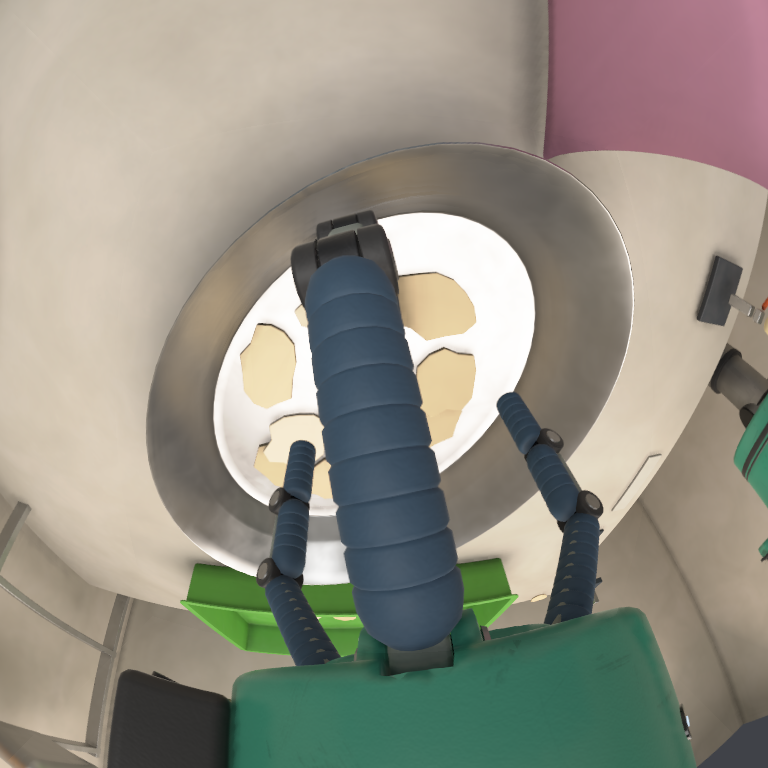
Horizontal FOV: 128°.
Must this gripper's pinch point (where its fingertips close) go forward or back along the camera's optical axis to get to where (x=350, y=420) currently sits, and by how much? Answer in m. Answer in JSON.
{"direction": "back", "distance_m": 0.132}

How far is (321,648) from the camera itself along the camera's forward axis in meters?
0.089

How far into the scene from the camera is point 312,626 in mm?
100

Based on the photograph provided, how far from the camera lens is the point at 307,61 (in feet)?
0.787

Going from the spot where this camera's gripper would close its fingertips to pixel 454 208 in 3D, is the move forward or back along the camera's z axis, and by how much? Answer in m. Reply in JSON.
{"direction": "forward", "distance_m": 0.152}

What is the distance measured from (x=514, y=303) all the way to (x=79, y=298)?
24.30 inches

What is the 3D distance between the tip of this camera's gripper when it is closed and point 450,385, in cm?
30.1

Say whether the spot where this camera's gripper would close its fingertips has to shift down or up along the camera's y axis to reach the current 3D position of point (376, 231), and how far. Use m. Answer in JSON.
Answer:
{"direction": "up", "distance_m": 0.022}

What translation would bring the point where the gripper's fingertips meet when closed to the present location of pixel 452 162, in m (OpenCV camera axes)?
(0.052, -0.175, 0.059)

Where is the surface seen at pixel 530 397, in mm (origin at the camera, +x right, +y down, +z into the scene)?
(212, 20, 465)

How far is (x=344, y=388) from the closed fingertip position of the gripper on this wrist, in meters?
0.131

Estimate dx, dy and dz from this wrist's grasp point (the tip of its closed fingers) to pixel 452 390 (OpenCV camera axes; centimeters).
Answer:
(9.1, 1.3, 29.2)

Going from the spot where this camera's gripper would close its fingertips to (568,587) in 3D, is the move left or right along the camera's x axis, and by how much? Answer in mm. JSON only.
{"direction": "right", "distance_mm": 57}

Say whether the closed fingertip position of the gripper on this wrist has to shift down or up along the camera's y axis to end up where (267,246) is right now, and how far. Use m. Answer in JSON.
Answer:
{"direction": "up", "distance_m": 0.118}

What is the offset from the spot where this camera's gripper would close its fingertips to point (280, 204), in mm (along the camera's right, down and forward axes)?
(-81, -129, 47)

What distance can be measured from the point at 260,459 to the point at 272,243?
0.363 metres

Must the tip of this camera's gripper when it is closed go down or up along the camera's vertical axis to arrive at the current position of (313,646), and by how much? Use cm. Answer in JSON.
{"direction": "down", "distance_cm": 9.2}

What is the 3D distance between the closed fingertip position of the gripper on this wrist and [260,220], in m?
0.162

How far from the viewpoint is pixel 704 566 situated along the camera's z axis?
1.323 meters

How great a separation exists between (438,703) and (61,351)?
0.657 m
